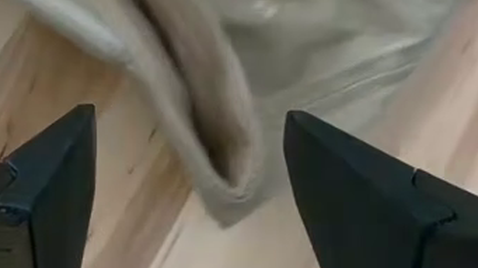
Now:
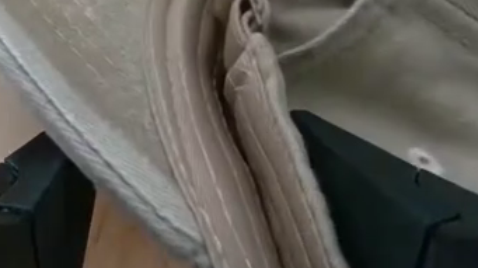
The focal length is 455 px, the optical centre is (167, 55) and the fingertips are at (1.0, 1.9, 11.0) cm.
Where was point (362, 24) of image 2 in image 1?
out of view
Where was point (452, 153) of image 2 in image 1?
[279, 1]
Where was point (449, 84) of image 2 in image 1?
out of view
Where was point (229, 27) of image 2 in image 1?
out of view
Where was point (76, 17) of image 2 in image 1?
out of view
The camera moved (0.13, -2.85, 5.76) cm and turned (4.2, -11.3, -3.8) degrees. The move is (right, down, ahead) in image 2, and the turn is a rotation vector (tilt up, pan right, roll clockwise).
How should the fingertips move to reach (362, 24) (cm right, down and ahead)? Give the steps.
In image 1: out of view, so can't triangulate
Estimated depth ≈ 11.6 cm
Right of the camera = (x - centre x) · depth / focal length = (362 - 167) · 11.6 / 455 = 5.0 cm
Down from the camera = (y - centre y) · depth / focal length = (24 - 55) · 11.6 / 455 = -0.8 cm
Offset = (right, down, depth) - fingertips = (5.0, -0.8, 11.6) - (1.0, 1.9, 11.0) = (4.0, -2.7, 0.6) cm
Between the fingers? no
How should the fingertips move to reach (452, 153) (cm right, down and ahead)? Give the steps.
In image 1: (279, 1)
Lens distortion: small
Corrected for the turn = (279, 1) rotated by (-4.2, 11.3, 3.8) degrees = (382, 43)
Shift in y = 43 - 153 = -110 px
Pixels from centre = 43 - 55 = -12 px
Depth = (focal length · move down - pixels from centre · move ahead) / shift = (455 · (-2.85) - (-12) · 5.76) / (-110) = (-1296.75 - (-69.12)) / (-110) = -1227.63 / (-110) = 11.2 cm
Right of the camera = (x - centre x) · depth / focal length = (452 - 167) · 11.2 / 455 = 7.0 cm
Down from the camera = (y - centre y) · depth / focal length = (153 - 55) · 11.2 / 455 = 2.4 cm
Offset = (right, down, depth) - fingertips = (7.0, 2.4, 11.2) - (1.0, 1.9, 11.0) = (6.0, 0.5, 0.2) cm
Between the fingers? no
